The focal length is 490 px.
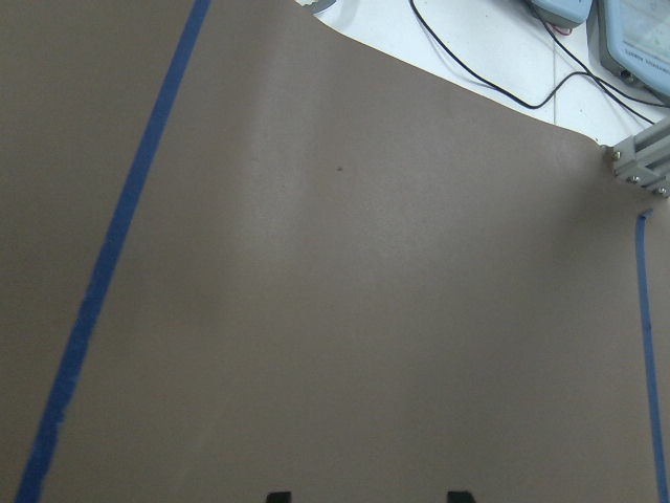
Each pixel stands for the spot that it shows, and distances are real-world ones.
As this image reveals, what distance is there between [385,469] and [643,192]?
13.85 inches

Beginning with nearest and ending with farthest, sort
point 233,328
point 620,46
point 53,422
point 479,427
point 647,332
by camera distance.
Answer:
point 53,422 → point 233,328 → point 479,427 → point 647,332 → point 620,46

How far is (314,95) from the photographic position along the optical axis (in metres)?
0.349

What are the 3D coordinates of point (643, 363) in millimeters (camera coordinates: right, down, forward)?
(241, 85, 380)

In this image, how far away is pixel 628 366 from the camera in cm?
37.3

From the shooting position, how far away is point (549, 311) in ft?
1.188

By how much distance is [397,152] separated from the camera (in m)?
0.359

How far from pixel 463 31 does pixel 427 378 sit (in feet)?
1.491

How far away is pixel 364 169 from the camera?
344mm

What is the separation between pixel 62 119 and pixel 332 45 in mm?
197

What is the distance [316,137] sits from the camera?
0.338m

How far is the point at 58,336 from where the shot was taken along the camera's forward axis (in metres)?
0.244

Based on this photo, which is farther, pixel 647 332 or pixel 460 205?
pixel 647 332

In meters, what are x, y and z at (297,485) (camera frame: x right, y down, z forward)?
(-0.020, 0.124, 0.261)

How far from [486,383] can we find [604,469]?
0.107m

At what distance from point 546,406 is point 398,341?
119mm

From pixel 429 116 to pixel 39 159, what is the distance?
0.884ft

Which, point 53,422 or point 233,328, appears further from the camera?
point 233,328

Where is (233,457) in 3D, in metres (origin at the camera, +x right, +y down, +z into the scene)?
(-0.053, 0.106, 0.255)

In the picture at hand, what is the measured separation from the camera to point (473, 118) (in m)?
0.400

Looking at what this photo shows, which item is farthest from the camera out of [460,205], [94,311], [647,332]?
[647,332]

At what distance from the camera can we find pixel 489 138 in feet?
1.309

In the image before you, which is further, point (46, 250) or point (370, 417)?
point (370, 417)
